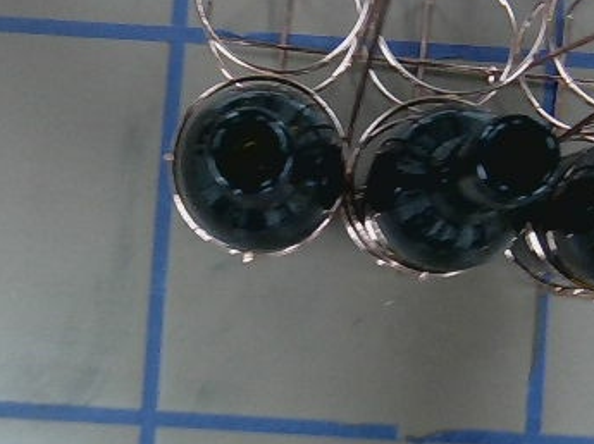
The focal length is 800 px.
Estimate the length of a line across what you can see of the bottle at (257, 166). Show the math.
Physical span ≈ 7.2 cm
Edge pixels: (173, 166), (343, 166)
Apparent span = 343 − 173 = 170 px
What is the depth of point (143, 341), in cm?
49.0
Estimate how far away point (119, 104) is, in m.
0.493
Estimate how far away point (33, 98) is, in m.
0.492
